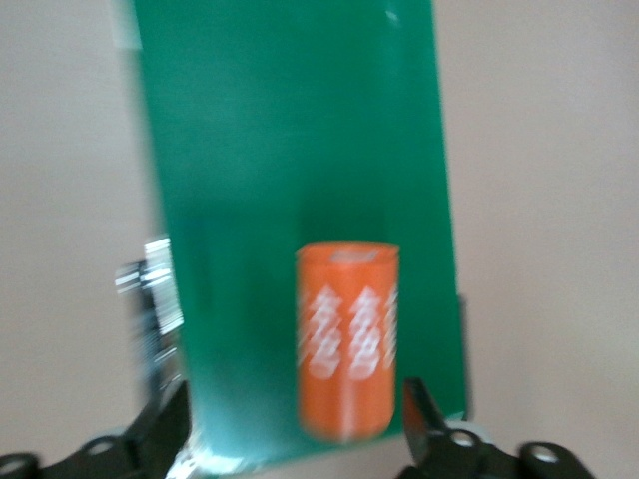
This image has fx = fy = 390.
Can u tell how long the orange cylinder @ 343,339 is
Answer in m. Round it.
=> 0.08
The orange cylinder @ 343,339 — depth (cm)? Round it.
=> 16
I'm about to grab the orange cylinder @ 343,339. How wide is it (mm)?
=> 42
